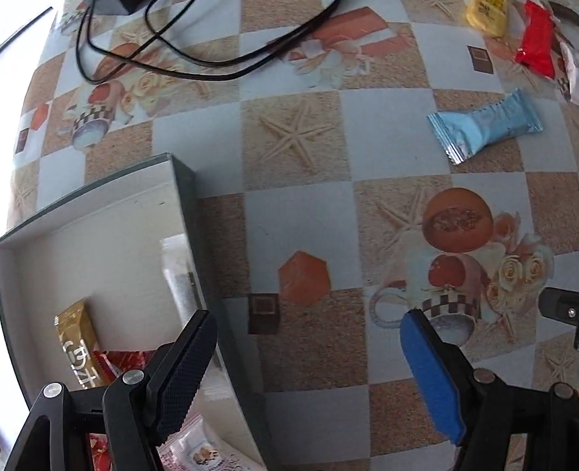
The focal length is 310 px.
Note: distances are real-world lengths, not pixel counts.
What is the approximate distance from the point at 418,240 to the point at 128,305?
19.6 centimetres

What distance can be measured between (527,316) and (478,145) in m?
0.126

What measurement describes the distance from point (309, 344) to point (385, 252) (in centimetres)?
7.2

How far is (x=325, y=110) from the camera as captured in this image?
0.609 feet

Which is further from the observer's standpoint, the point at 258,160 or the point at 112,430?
the point at 258,160

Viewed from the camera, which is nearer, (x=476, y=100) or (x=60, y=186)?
(x=476, y=100)

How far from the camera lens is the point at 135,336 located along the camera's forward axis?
0.606ft

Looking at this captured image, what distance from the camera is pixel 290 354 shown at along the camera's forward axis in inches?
7.02

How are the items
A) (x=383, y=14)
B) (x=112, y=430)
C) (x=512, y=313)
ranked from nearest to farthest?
(x=112, y=430), (x=512, y=313), (x=383, y=14)

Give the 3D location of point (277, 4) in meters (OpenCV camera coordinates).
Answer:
(-0.013, -0.186, 0.195)

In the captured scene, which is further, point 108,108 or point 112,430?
point 108,108

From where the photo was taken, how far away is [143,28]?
208 millimetres

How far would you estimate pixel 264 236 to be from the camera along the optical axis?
184 mm

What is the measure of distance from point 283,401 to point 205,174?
0.155m

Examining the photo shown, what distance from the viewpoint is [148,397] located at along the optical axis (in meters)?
0.065

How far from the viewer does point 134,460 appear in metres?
0.043

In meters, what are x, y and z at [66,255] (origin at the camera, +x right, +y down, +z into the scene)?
(-0.177, 0.016, 0.194)

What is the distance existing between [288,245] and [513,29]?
28.1cm

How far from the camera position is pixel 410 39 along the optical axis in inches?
7.19

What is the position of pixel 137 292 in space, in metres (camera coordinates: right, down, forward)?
(-0.103, 0.039, 0.187)

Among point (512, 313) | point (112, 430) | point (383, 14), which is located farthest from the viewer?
point (383, 14)

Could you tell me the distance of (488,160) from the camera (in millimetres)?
173

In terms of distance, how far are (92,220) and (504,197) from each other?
0.296 metres
